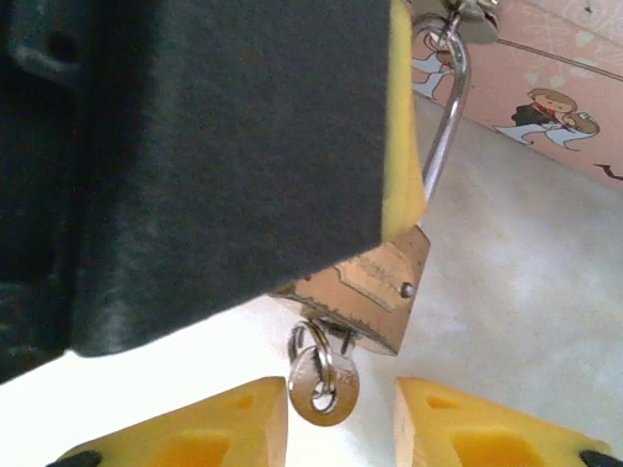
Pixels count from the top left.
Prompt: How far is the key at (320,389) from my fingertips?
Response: Approximately 0.3 inches

